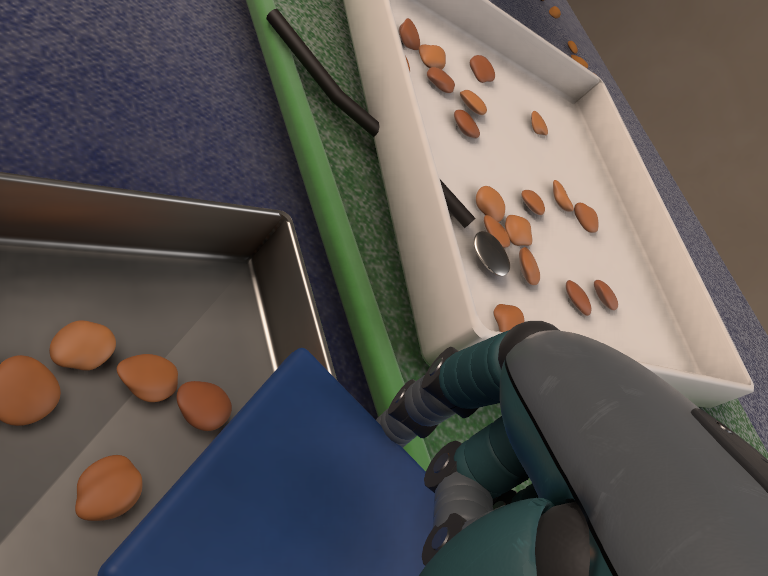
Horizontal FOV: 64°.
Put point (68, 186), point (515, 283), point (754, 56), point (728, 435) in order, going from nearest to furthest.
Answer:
point (728, 435)
point (68, 186)
point (515, 283)
point (754, 56)

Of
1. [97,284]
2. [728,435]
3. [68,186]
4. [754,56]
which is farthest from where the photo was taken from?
[754,56]

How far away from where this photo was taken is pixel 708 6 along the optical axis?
1939 mm

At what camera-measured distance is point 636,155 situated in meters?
0.738

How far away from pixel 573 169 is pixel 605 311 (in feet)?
0.671

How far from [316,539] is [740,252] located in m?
2.020

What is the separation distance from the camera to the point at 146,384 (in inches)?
11.53

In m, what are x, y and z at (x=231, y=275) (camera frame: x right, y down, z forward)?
(-0.091, -0.007, 0.366)

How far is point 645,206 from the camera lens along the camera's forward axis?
71.6cm

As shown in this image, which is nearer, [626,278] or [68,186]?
[68,186]

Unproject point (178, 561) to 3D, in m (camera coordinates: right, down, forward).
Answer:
(-0.050, 0.066, 0.148)

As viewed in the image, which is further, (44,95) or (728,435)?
(44,95)

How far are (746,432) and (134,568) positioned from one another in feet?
2.237

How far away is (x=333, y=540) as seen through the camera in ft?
0.580

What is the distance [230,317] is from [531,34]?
546 mm

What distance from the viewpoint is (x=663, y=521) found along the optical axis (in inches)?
3.14

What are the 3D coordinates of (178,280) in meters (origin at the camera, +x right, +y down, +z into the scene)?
(-0.115, -0.004, 0.343)

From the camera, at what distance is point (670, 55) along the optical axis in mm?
2027

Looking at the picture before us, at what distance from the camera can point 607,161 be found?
30.24 inches

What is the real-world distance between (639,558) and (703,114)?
2.191 m

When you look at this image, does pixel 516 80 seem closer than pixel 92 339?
No

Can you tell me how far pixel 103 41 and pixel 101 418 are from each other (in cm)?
26.0

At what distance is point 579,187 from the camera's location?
2.254ft
